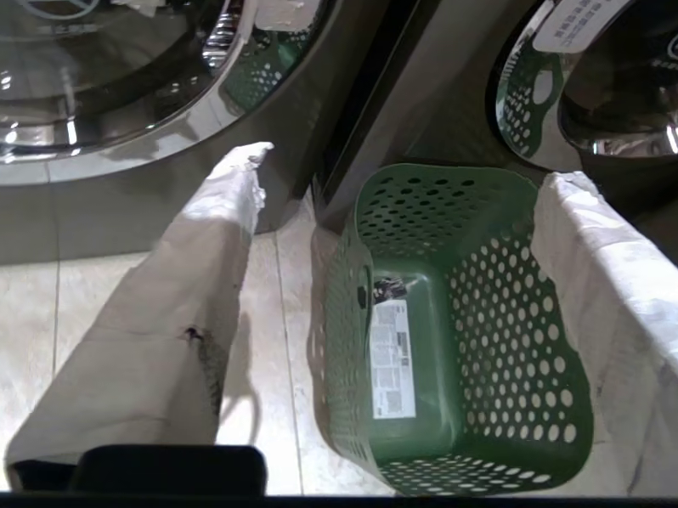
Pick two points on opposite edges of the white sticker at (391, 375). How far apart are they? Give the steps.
Real size ~ 18.7 cm
Opposite edges: (388, 301), (394, 418)
Size in pixels = sqrt((394 - 388)**2 + (418 - 301)**2) = 117 px
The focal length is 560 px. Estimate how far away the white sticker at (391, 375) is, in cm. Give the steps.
Distance = focal length * real size / size in pixels = 560 * 18.7 / 117 = 89.5 cm
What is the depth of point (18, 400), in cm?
75.7
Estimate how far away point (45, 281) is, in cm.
82.0
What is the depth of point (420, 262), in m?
0.955
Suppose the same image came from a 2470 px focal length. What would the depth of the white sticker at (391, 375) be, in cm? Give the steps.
Distance = focal length * real size / size in pixels = 2470 * 18.7 / 117 = 394.8 cm
